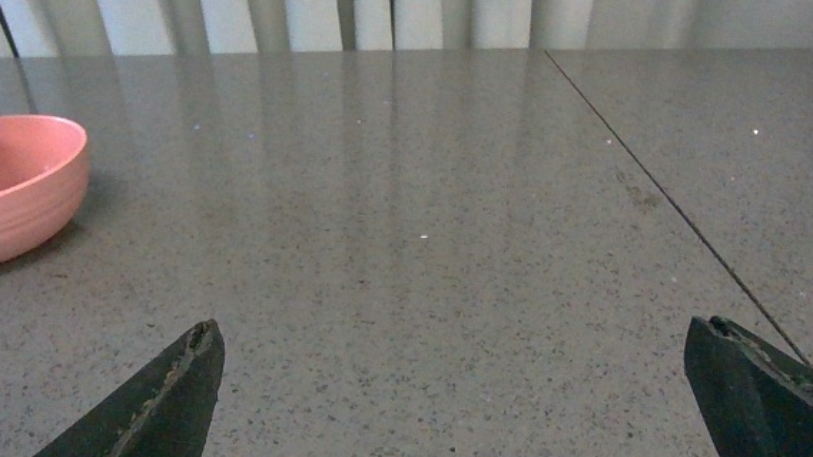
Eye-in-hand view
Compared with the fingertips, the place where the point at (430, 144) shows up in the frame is higher.
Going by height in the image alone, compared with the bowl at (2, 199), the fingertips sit lower.
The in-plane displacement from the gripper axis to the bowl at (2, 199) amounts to 20.5cm to the left and 7.1cm down.
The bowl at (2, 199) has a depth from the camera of 28.6cm.
